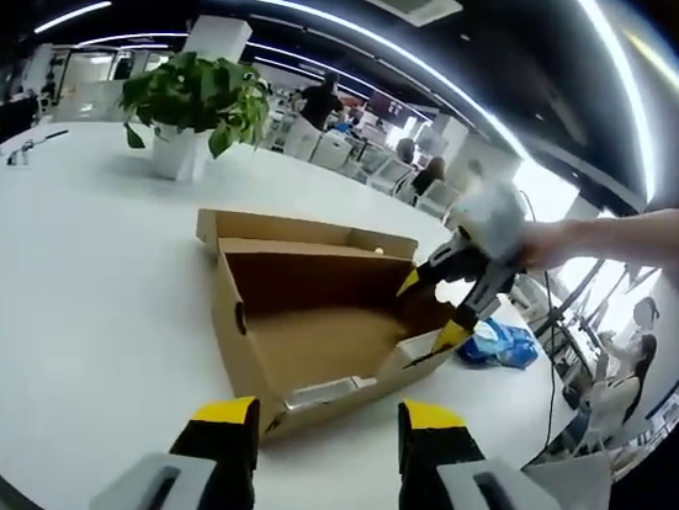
Operator: Give me the depth of the point at (280, 137).
Robot: 273 centimeters
Operator: Which is at a greater distance from the camera, the point at (332, 84) or the point at (374, 282)?
Robot: the point at (332, 84)
Operator: Find the distance between the point at (247, 319) and the camera.
Robot: 28 centimeters
Operator: Please tell me whether the point at (242, 113) or the point at (440, 207) is farther from the camera.
Robot: the point at (440, 207)
Operator: distance the point at (247, 319) and the point at (374, 282)
Robot: 20 centimeters
Operator: Along the viewing direction, how far away is the point at (545, 202)?
Robot: 346 centimeters
